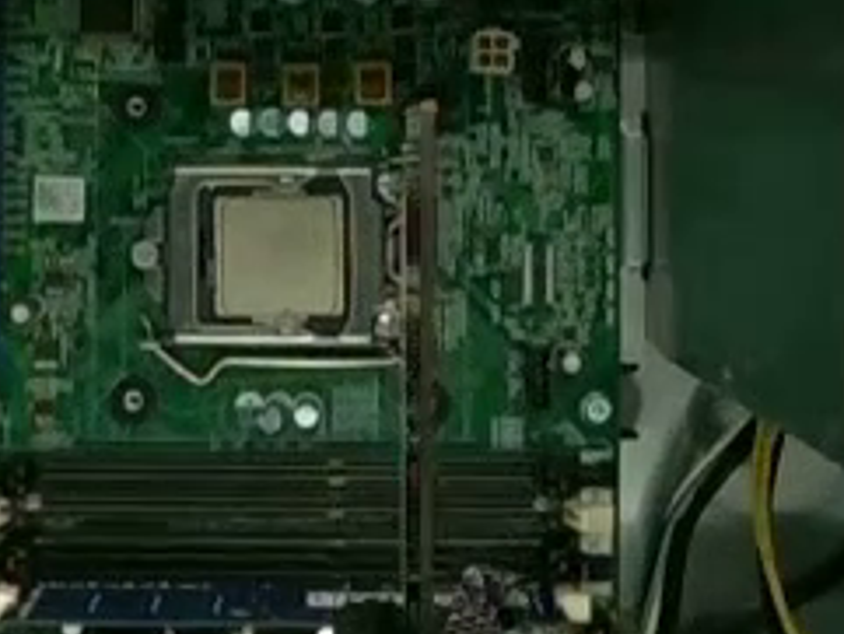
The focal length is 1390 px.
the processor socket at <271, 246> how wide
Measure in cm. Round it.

5 centimeters

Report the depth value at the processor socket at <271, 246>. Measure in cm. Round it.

35 centimeters

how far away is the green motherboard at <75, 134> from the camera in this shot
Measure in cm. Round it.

36 centimeters

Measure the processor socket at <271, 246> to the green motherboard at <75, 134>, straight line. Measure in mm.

58 millimeters

